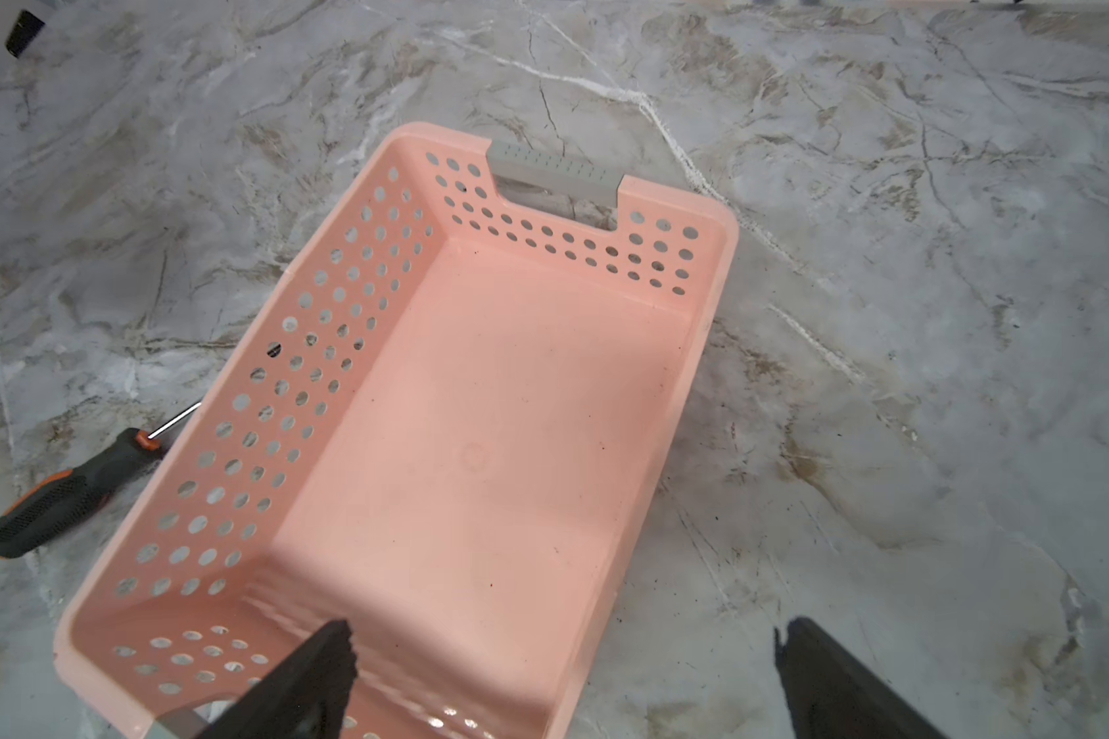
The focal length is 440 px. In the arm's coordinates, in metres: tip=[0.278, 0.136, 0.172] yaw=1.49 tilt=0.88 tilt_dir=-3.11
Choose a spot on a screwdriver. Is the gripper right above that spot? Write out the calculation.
Screwdriver: at (76, 491)
Spot straight below the gripper: (593, 621)
Offset right in the image ~ -0.324 m
Offset up in the image ~ 0.064 m
Image right, in the arm's axes = (cos(yaw), sin(yaw)) = (cos(1.49), sin(1.49)) = (0.081, 0.997)
Image up, in the arm's axes = (-sin(yaw), cos(yaw)) = (-0.997, 0.081)
Move = offset right * image right + offset up * image up = -0.324 * (0.081, 0.997) + 0.064 * (-0.997, 0.081) = (-0.090, -0.318) m
New position = tip + move = (0.278, 0.136) + (-0.090, -0.318) = (0.188, -0.182) m
Length of the move = sqrt((-0.090)**2 + (-0.318)**2) = 0.330 m
Lined up (within 0.02 m)? 0.330 >= 0.02, so no
